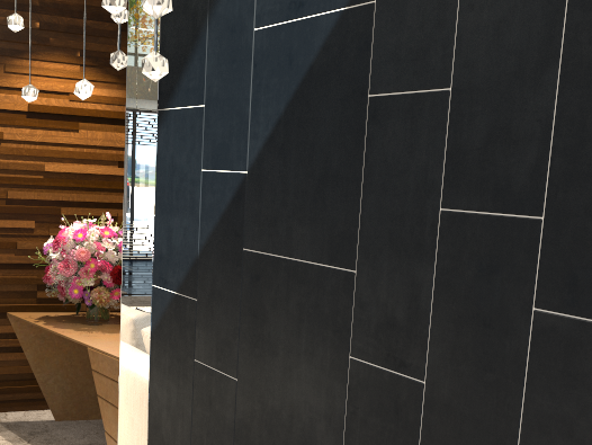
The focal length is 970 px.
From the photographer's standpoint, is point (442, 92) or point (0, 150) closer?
point (442, 92)

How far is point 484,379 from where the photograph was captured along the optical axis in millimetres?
1741

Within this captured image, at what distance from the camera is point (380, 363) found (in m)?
2.03

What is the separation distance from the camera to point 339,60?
2217mm

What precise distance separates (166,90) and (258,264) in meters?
0.83

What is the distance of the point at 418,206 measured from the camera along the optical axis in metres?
1.94

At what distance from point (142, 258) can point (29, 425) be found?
3.34 m

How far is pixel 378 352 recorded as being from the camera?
2.04m

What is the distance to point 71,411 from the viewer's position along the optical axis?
6323 millimetres

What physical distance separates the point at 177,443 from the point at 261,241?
0.84 metres

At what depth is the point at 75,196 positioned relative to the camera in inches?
260

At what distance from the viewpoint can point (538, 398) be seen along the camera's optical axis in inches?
63.8

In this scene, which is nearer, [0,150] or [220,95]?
[220,95]

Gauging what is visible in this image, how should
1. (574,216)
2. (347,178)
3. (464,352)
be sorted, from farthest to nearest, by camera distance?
1. (347,178)
2. (464,352)
3. (574,216)

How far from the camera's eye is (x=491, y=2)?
1784 millimetres

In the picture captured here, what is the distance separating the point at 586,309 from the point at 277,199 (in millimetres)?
1056

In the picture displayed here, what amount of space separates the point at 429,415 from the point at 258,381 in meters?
0.73

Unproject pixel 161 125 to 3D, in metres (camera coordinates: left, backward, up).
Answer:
(0.43, -3.14, 0.30)

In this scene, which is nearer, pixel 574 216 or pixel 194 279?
pixel 574 216

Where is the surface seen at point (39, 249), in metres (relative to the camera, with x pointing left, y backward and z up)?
(1.72, -6.51, -0.18)

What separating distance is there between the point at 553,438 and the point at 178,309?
1616 mm

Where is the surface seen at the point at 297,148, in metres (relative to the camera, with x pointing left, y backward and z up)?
(0.00, -2.37, 0.17)

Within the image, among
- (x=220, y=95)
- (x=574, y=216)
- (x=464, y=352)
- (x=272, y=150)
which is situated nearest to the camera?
(x=574, y=216)
